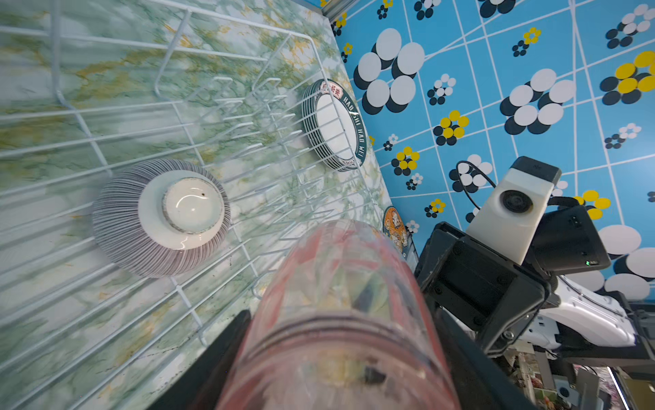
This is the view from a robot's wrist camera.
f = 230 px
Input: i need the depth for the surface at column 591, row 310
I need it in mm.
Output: Approximately 309 millimetres.
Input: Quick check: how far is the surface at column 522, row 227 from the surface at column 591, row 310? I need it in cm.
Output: Approximately 26 centimetres.
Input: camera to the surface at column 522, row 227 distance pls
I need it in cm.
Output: Approximately 18 centimetres.
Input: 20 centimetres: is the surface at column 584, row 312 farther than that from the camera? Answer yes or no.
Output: Yes.
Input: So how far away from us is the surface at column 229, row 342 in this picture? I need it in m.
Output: Approximately 0.07 metres.
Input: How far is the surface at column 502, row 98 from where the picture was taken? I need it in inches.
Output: Approximately 24 inches.
